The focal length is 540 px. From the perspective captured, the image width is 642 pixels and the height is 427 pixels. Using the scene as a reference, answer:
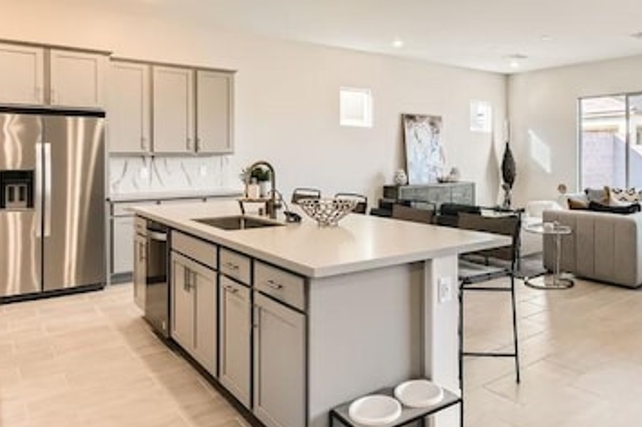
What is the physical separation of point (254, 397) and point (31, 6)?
4861mm

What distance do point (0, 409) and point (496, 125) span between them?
340 inches

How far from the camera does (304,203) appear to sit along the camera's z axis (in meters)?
3.27

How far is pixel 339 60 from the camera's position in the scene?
7751mm

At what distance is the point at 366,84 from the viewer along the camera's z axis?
8059 millimetres

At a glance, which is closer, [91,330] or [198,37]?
[91,330]

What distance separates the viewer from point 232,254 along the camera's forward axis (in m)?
2.86

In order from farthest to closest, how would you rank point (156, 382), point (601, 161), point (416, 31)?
point (601, 161) > point (416, 31) > point (156, 382)

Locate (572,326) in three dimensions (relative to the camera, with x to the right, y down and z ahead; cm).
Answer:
(191, 86, 393)

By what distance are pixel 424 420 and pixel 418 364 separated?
27cm

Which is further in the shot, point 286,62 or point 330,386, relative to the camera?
point 286,62

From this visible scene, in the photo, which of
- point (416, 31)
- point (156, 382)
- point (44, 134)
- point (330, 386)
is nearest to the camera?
point (330, 386)

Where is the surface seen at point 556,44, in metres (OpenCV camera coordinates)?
(3.36, -2.41, 7.05)

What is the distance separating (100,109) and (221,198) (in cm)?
151

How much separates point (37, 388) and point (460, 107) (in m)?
7.54

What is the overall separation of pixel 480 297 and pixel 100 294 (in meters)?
3.59

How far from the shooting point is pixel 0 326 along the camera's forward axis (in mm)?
4737

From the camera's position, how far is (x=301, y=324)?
226cm

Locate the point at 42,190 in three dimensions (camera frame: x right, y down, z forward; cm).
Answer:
(-249, -25, 543)

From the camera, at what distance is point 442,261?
96.4 inches

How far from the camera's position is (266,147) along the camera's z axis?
23.7ft

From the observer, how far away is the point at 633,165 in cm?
809

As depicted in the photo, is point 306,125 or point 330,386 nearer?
point 330,386
